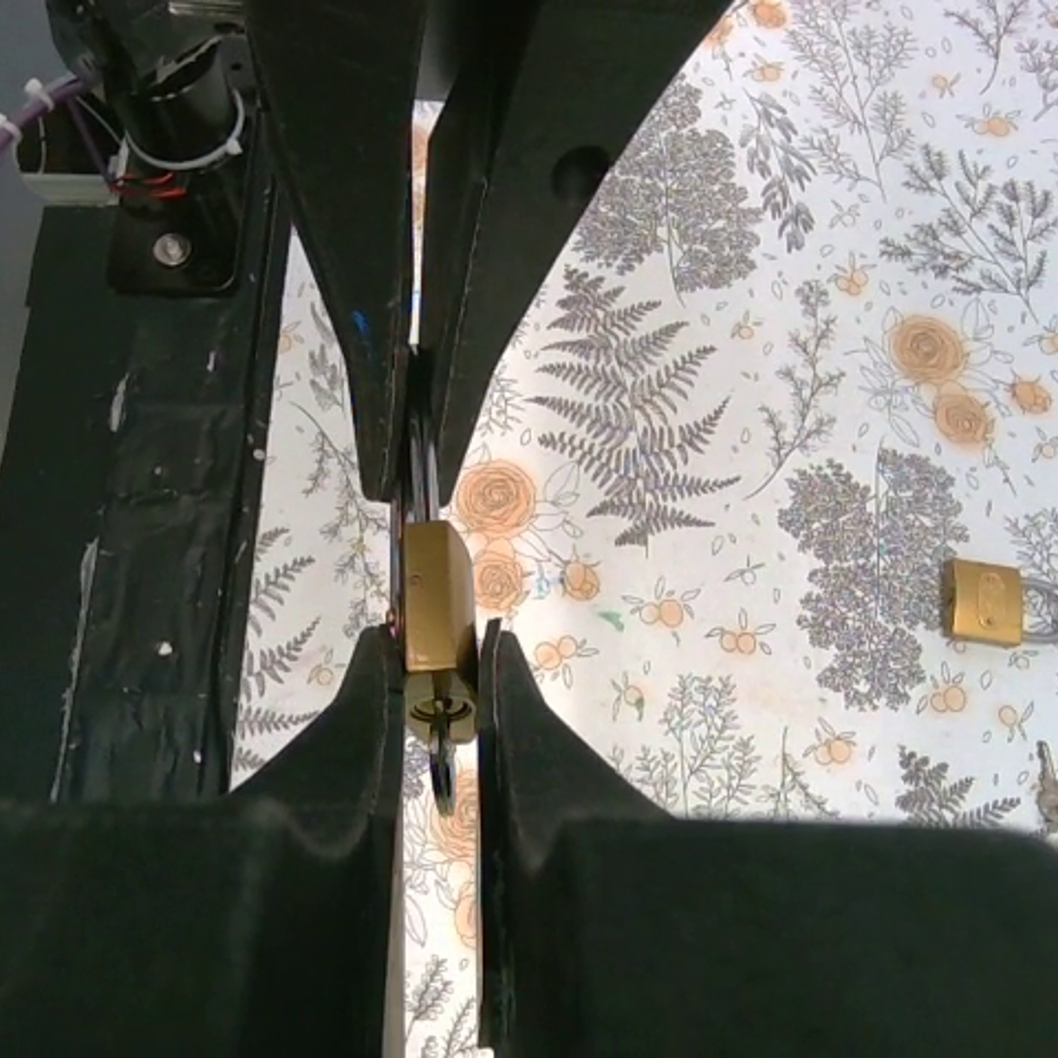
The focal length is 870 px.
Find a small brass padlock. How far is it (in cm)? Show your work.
Location: (981, 594)
Edge pixels: (1003, 644), (1014, 570)
Size in pixels = sqrt((1014 - 1003)^2 + (644 - 570)^2) = 75 px
Actual size ≈ 3.5 cm
Distance from the camera = focal length * actual size / size in pixels = 870 * 3.5 / 75 = 40.6 cm
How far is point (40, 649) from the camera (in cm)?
39.9
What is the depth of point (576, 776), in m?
0.085
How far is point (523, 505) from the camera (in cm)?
41.9
